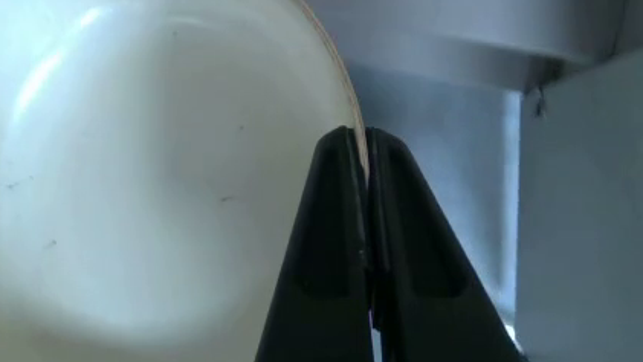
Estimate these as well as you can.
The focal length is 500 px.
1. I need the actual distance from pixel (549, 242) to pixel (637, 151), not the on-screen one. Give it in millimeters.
241 mm.
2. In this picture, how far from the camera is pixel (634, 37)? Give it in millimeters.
459 mm.
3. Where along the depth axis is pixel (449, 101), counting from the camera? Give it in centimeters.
91.3 cm.
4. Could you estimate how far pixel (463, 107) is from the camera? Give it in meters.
0.911 m.
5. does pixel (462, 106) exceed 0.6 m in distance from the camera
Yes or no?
Yes.
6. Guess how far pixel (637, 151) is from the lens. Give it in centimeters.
44.4 cm.
